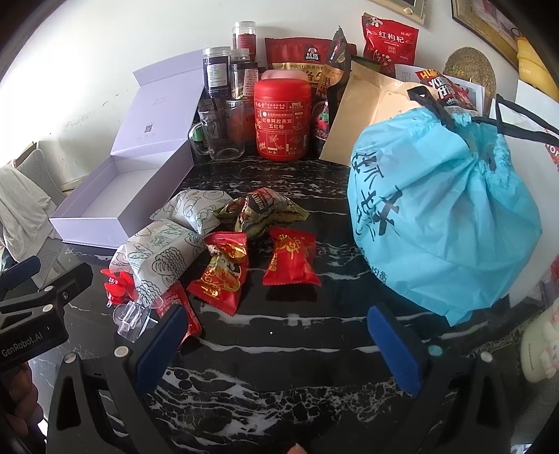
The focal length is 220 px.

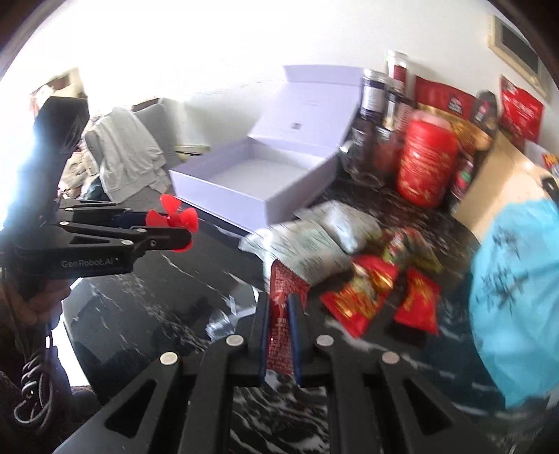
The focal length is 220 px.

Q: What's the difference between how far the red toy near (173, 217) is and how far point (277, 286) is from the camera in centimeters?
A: 4.5 cm
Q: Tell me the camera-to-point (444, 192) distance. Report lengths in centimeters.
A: 31.1 cm
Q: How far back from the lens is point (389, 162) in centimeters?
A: 35.6 cm
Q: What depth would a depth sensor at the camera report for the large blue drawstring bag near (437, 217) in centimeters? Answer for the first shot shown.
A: 12.0 cm
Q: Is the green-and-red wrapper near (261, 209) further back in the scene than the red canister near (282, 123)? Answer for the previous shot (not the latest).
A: no
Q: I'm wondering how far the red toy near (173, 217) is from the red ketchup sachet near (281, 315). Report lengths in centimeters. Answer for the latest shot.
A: 12.9 cm
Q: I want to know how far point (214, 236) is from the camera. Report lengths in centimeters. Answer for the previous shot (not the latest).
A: 20.9 cm
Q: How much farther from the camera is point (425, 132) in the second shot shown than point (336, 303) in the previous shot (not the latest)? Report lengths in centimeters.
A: 6.5 cm
